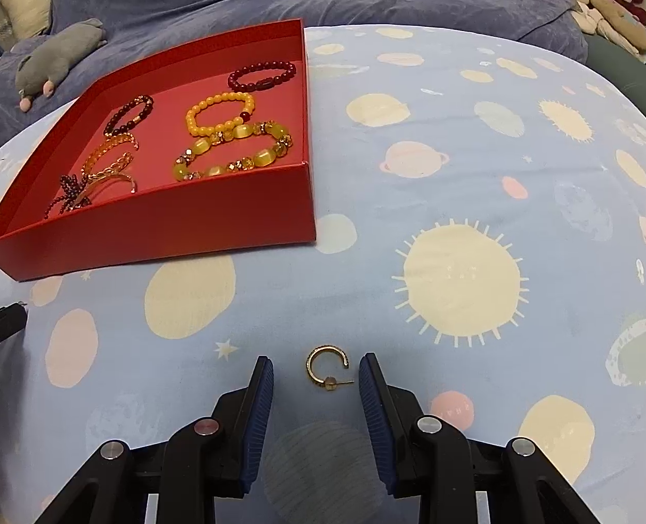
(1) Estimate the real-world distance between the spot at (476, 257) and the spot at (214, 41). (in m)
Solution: 0.307 m
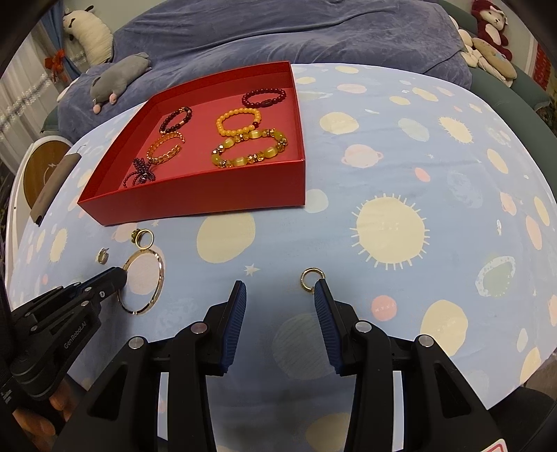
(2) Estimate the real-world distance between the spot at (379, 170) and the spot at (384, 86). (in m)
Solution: 0.228 m
